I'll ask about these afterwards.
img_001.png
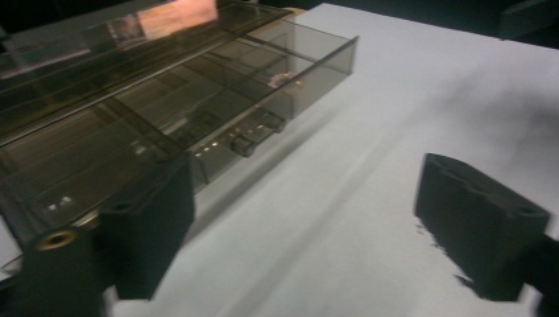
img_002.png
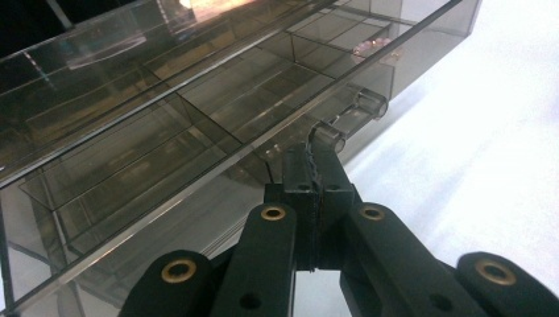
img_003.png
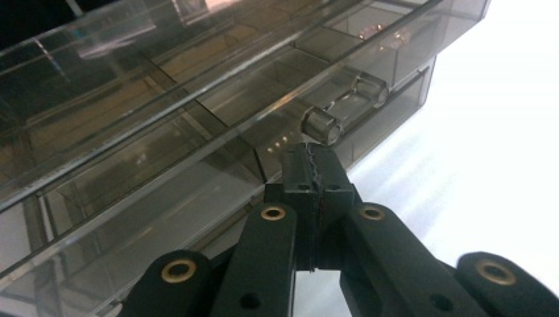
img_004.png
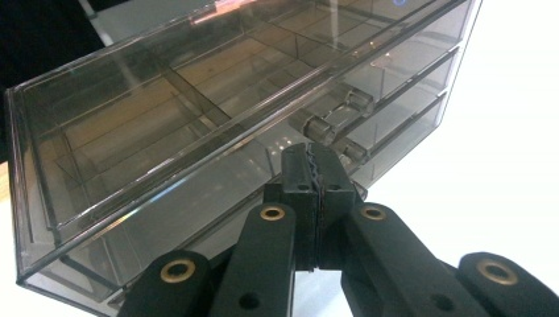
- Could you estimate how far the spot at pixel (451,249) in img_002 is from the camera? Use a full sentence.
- From where the picture was taken, the spot at pixel (451,249) in img_002 is about 15.6 centimetres away.
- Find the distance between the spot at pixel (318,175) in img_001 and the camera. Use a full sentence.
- Relative to the camera, the spot at pixel (318,175) in img_001 sits at a depth of 24.9 centimetres.
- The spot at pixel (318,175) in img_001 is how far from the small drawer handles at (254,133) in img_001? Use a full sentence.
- The real-world distance between the small drawer handles at (254,133) in img_001 and the spot at pixel (318,175) in img_001 is approximately 10.7 centimetres.
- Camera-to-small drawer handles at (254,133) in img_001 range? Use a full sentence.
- From the lens, the small drawer handles at (254,133) in img_001 is about 15.7 centimetres away.
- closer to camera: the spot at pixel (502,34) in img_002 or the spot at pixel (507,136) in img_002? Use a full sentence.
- Between the spot at pixel (502,34) in img_002 and the spot at pixel (507,136) in img_002, the lens is nearest to the spot at pixel (507,136) in img_002.
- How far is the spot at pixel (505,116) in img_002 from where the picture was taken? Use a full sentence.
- In camera coordinates, the spot at pixel (505,116) in img_002 has a depth of 21.5 centimetres.
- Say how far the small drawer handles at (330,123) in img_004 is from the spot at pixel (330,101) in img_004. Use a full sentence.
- Measured point to point, the small drawer handles at (330,123) in img_004 and the spot at pixel (330,101) in img_004 are 1.0 centimetres apart.
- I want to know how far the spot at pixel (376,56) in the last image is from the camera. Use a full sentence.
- The depth of the spot at pixel (376,56) in the last image is 12.9 centimetres.
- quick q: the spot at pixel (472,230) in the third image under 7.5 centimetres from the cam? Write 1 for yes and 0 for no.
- 0
